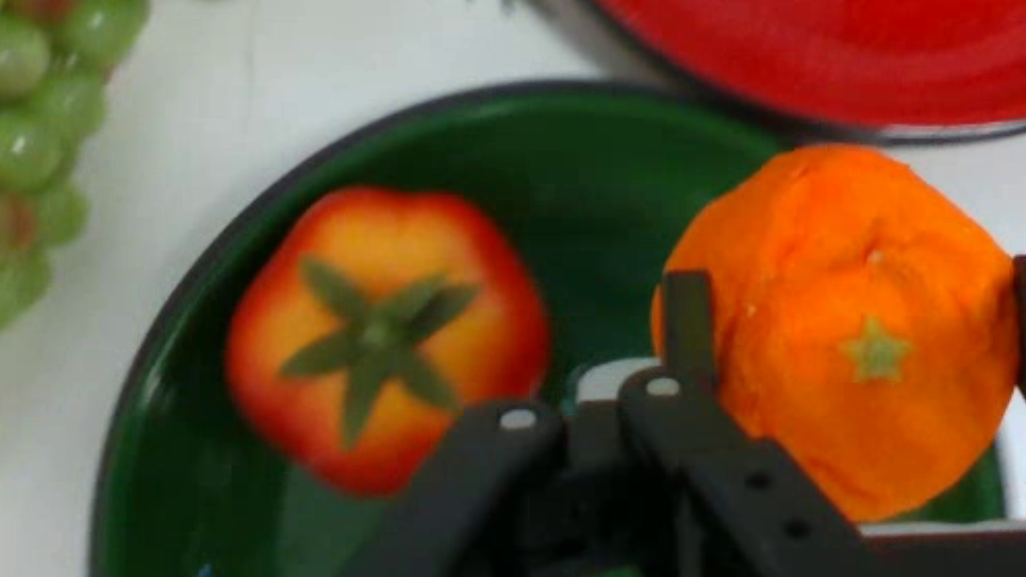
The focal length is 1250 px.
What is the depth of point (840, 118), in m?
0.33
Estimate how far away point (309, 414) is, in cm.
28.4
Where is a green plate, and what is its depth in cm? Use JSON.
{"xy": [218, 544], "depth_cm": 31.3}
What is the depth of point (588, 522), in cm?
14.2
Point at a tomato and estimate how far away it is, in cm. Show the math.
Pixel: (394, 313)
Edges: (250, 421), (505, 241)
Span in the image = sqrt((505 - 250)**2 + (421 - 241)**2) = 312 px
True span ~ 7.1 cm
Depth = focal length * true span / span in the image = 1250 * 7.1 / 312 = 28.4 cm
